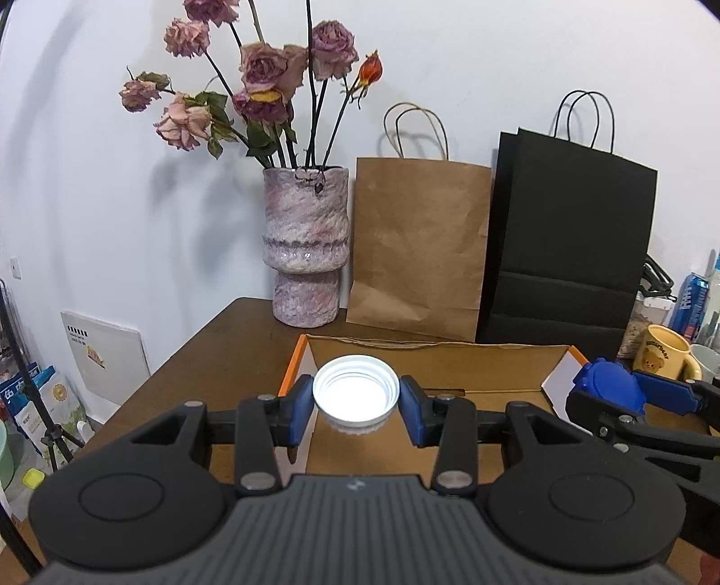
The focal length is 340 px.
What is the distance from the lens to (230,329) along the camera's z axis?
1.655 feet

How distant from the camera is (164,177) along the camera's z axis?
0.582 meters

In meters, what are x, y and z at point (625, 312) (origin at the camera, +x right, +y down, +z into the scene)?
(0.431, 0.020, 0.414)

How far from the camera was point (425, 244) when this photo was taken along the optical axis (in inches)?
19.14

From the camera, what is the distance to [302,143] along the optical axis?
50.5 centimetres

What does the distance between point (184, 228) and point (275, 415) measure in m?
0.642

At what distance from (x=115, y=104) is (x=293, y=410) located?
2.767 feet

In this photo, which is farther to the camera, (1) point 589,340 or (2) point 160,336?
(2) point 160,336

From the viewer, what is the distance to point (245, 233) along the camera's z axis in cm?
60.2

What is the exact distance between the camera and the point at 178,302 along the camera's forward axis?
69.1 cm

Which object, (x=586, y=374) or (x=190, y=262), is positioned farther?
(x=190, y=262)

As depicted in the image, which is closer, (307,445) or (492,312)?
(307,445)

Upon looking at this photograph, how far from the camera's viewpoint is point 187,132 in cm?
33.1

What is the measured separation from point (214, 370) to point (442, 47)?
596mm

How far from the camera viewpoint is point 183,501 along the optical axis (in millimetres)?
47

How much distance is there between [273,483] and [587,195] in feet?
1.642

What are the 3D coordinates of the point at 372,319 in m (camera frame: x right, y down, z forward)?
(0.023, 0.031, 0.535)

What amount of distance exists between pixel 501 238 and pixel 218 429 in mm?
438

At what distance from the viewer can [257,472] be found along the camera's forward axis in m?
0.061

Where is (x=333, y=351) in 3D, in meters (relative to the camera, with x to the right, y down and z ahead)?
(-0.028, 0.057, 0.371)

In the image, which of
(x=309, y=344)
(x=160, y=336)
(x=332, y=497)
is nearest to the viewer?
(x=332, y=497)

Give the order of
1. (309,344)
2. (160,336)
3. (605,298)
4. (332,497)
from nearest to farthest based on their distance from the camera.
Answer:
1. (332,497)
2. (309,344)
3. (605,298)
4. (160,336)

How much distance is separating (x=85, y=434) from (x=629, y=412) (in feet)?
4.614
